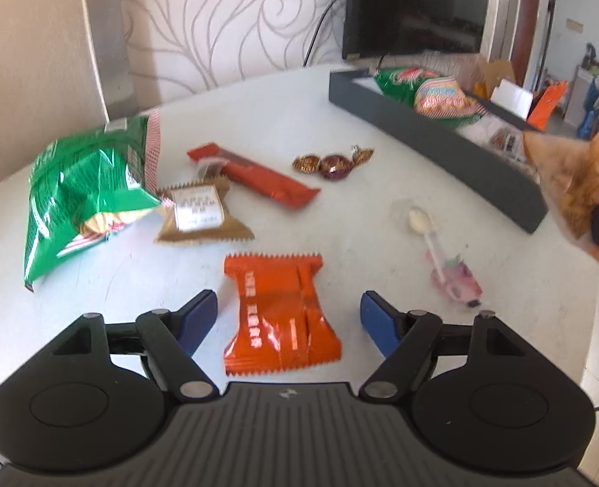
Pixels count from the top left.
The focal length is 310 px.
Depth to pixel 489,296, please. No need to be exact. 0.17 m
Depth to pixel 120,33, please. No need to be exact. 0.31 m
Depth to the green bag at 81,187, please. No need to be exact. 0.16 m
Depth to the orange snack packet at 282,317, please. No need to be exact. 0.14 m
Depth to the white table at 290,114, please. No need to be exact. 0.35 m
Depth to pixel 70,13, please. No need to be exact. 0.25 m
